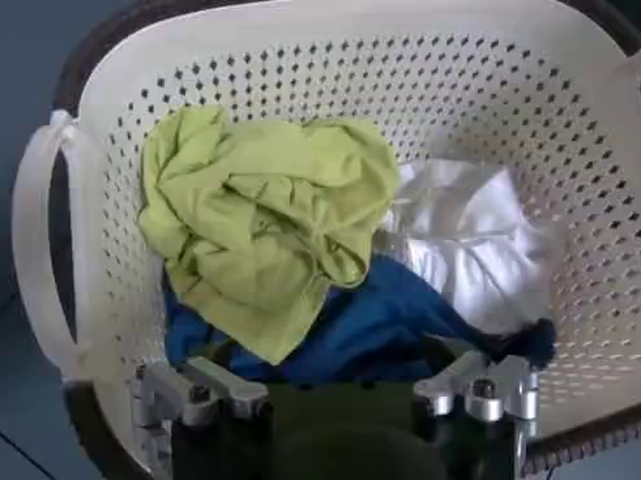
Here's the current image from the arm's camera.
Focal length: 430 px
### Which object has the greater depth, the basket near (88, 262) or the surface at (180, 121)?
The surface at (180, 121).

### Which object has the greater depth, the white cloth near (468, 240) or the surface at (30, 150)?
The white cloth near (468, 240).

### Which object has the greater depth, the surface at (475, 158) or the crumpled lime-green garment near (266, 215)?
The surface at (475, 158).

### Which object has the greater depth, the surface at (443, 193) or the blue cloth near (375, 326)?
The surface at (443, 193).

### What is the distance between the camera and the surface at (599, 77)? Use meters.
0.304 meters.

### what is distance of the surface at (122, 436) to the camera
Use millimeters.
175 millimeters.

